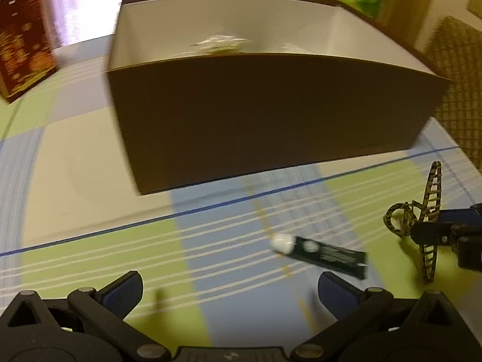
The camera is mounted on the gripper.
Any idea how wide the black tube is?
around 0.8 in
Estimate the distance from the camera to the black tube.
around 7.9 in
